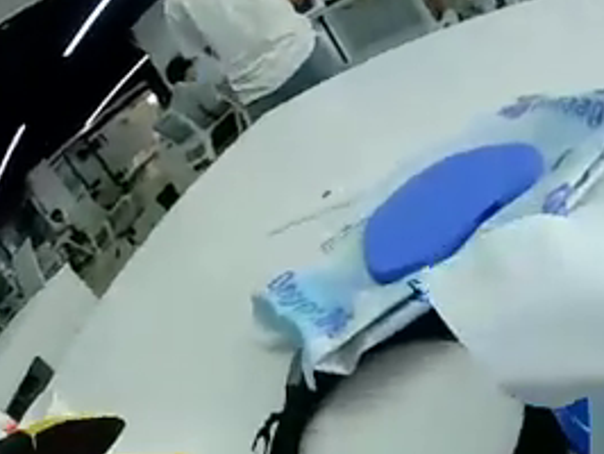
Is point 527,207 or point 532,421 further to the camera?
point 527,207

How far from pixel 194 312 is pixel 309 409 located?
0.777ft

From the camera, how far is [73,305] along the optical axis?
1901 mm

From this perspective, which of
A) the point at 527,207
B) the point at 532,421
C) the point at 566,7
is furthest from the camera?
the point at 566,7

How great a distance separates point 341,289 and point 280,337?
72 millimetres

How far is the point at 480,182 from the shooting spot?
0.807ft

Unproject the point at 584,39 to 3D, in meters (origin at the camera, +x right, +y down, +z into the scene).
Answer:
(0.295, -0.232, 0.453)

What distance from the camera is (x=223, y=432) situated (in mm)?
252

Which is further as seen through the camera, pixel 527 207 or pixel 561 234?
pixel 527 207

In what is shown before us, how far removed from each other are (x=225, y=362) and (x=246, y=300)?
0.07 metres

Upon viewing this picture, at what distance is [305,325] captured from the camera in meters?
0.23

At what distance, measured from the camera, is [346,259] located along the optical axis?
0.27 m

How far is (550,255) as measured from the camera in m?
0.09

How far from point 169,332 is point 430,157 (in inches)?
10.78

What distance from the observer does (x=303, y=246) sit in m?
0.38

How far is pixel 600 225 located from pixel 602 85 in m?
0.31

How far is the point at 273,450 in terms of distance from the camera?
19.6 cm

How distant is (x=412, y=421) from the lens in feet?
0.56

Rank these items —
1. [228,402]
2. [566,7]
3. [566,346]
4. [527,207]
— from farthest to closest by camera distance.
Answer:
[566,7] > [228,402] > [527,207] > [566,346]

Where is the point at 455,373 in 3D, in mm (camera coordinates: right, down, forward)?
(60, 58, 178)

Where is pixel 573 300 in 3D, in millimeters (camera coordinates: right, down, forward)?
(53, 13, 82)

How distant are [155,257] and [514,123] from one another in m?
0.57

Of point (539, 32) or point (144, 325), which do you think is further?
point (539, 32)
